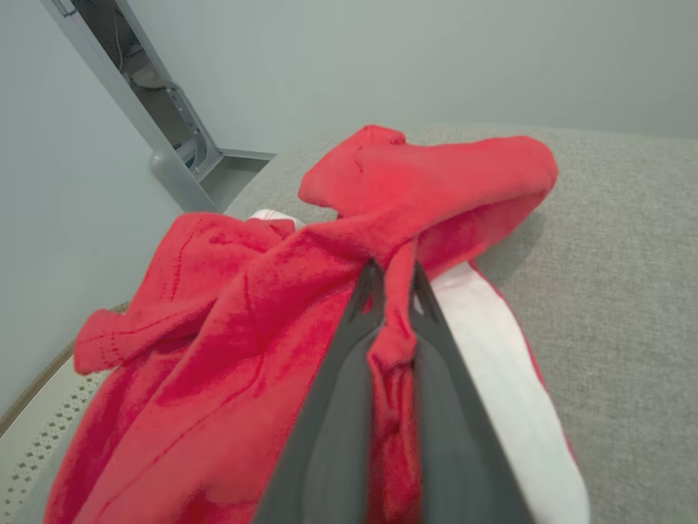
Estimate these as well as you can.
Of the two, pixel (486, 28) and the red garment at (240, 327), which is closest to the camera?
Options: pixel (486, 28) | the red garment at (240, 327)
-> the red garment at (240, 327)
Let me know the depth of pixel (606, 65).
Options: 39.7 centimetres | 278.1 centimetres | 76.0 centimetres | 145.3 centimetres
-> 39.7 centimetres
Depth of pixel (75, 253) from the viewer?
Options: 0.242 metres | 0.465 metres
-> 0.465 metres
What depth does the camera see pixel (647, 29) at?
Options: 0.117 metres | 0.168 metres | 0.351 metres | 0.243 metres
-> 0.351 metres
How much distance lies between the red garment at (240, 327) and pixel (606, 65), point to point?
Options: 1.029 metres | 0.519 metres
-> 0.519 metres
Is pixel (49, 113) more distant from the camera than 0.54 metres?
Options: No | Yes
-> No
